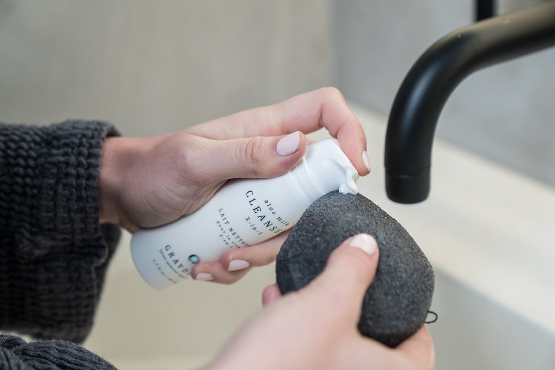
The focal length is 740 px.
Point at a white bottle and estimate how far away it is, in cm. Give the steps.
Pixel: (240, 214)
Endpoints: (137, 268), (349, 161)
Size in the image = √((349 - 137)² + (268 - 161)²) = 237 px
Physical size ≈ 13.6 cm
Distance from the camera = focal length × physical size / size in the image = 740 × 13.6 / 237 = 42.5 cm
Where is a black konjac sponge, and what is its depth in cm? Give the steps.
Pixel: (392, 273)
Endpoints: (301, 216), (426, 313)
Size in the image = √((426 - 301)² + (313 - 216)²) = 158 px
Physical size ≈ 7.9 cm
Distance from the camera = focal length × physical size / size in the image = 740 × 7.9 / 158 = 37.0 cm
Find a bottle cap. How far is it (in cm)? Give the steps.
Pixel: (326, 169)
Endpoints: (303, 157), (357, 188)
Size in the image = √((357 - 303)² + (188 - 157)²) = 62 px
Physical size ≈ 3.4 cm
Distance from the camera = focal length × physical size / size in the image = 740 × 3.4 / 62 = 40.6 cm
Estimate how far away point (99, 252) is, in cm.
50.8
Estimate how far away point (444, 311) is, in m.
0.543
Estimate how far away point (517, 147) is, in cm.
61.6
